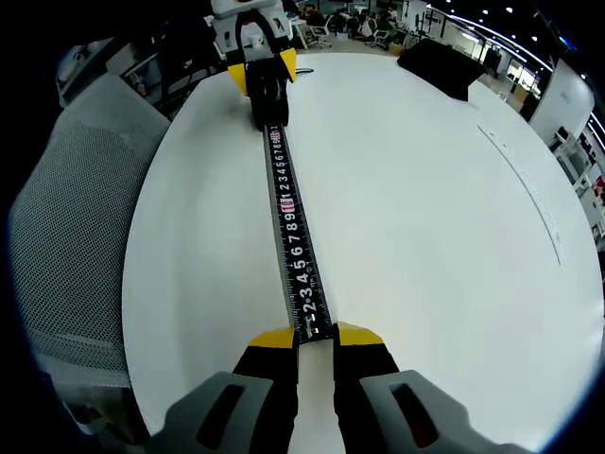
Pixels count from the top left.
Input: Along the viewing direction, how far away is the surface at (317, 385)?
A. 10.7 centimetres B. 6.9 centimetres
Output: A
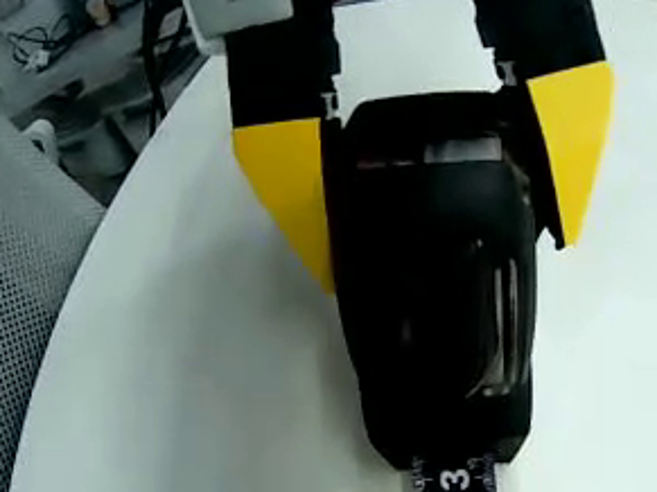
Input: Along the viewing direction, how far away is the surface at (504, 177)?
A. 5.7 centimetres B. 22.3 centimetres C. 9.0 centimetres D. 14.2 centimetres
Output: C
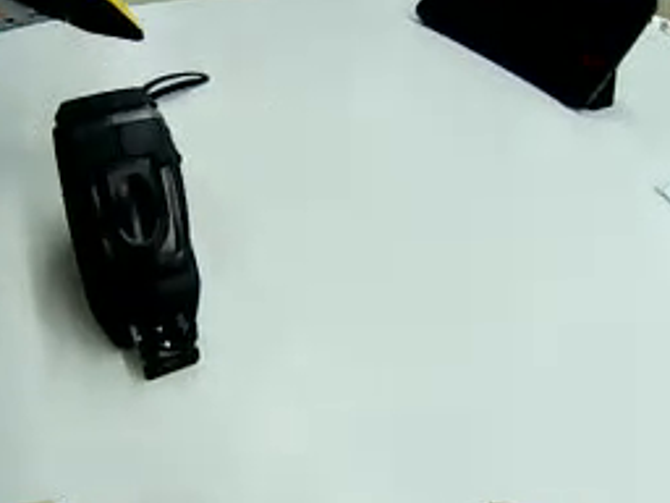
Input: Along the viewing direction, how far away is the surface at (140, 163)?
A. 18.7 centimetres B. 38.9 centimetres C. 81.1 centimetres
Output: A
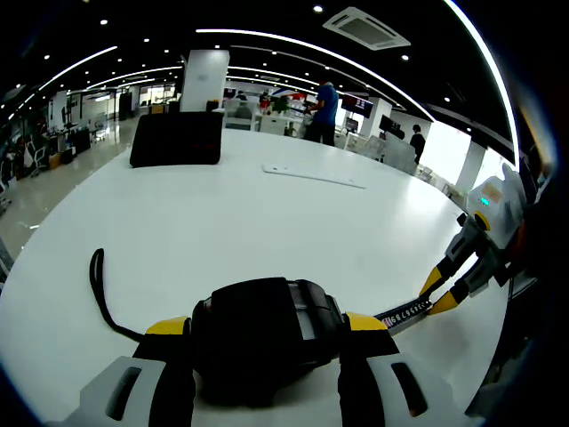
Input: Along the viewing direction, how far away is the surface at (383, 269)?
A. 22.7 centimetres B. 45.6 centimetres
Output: A
